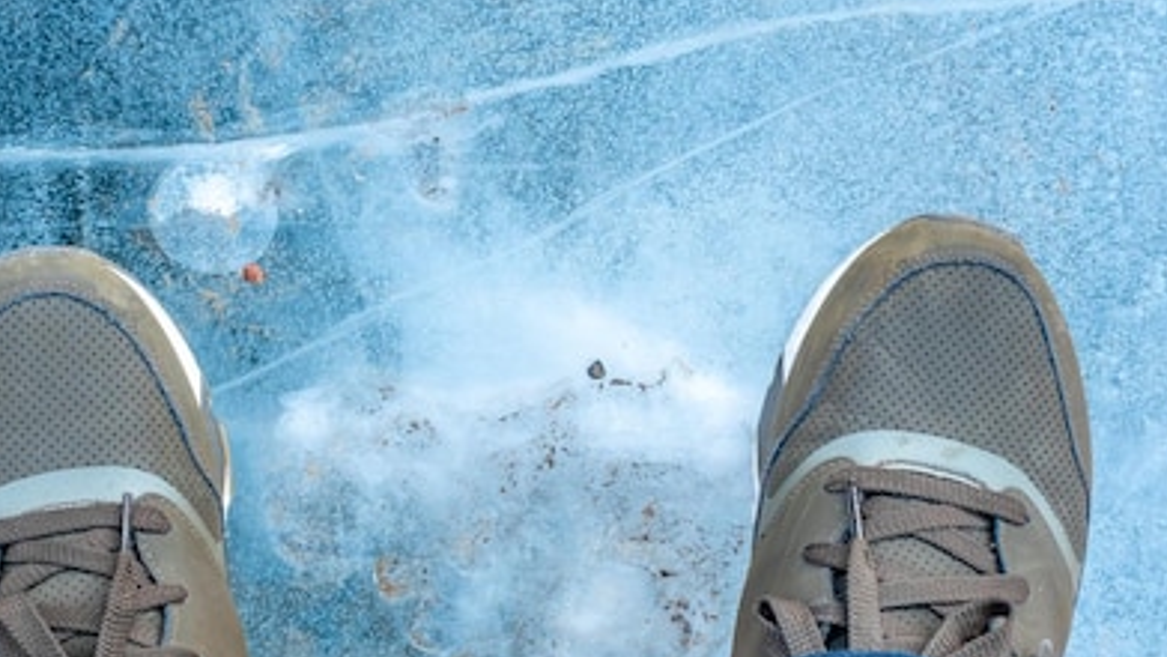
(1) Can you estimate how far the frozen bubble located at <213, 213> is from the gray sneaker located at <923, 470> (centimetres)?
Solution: 26.2 centimetres
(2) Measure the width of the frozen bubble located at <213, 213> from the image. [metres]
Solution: 0.045 metres
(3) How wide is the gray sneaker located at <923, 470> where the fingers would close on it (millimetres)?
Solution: 110 millimetres
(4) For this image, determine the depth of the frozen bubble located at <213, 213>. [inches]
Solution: 25.5 inches
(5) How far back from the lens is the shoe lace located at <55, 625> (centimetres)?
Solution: 62.1 centimetres
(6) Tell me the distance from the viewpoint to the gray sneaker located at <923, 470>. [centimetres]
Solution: 63.8 centimetres
